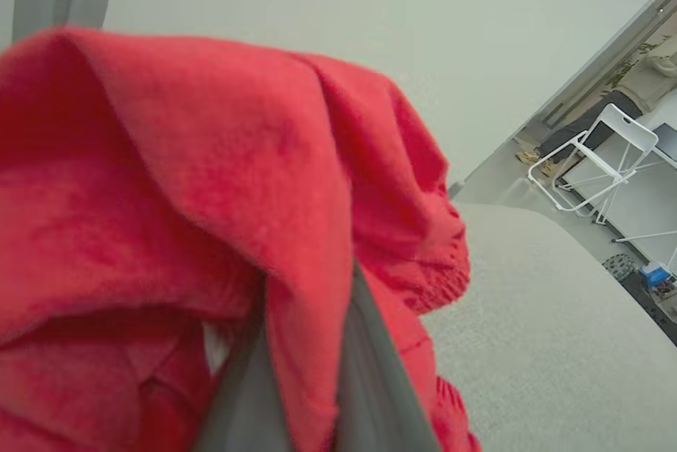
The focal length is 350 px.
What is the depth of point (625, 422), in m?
0.294
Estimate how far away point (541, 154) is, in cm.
282.5
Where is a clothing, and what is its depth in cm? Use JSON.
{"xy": [648, 81], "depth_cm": 227.1}
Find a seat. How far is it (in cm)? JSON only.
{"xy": [623, 124], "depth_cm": 211.2}
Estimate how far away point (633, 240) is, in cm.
234.5
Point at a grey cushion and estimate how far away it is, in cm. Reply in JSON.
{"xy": [575, 381], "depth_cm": 29.8}
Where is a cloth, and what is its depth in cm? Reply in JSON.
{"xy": [569, 131], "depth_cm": 266.8}
